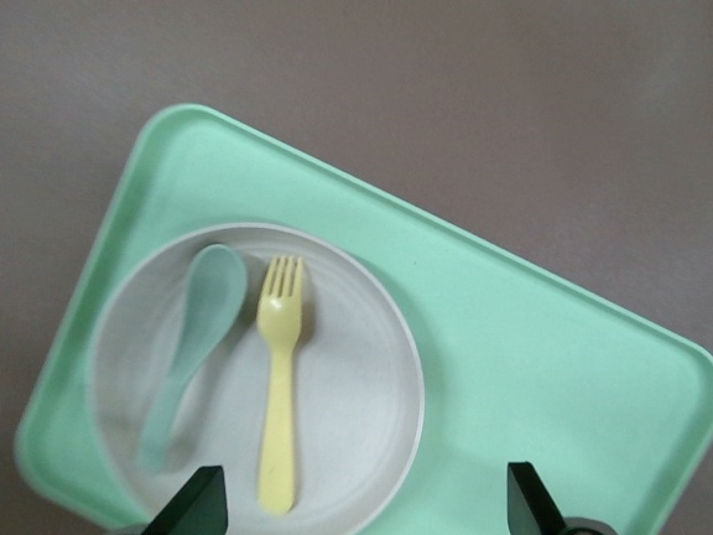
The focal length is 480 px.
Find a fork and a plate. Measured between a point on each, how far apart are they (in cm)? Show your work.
Fork: at (279, 318), depth ≈ 27.6 cm
Plate: at (359, 378), depth ≈ 29.4 cm
Offset in the image plane ≈ 5.8 cm
Depth offset = 29.4 - 27.6 = 1.8 cm
Straight-line distance = √(offset in the image plane² + depth offset²) = √(5.8² + 1.8²) = 6.1 cm
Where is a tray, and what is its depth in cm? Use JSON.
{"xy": [546, 374], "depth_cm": 28.8}
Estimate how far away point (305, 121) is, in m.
0.289
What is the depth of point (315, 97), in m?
0.288
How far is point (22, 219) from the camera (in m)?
0.305
